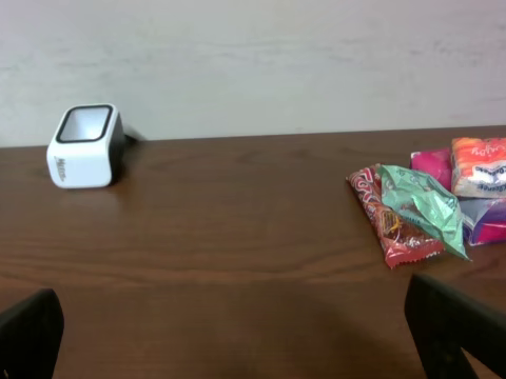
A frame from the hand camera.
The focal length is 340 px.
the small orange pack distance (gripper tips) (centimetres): 34.2
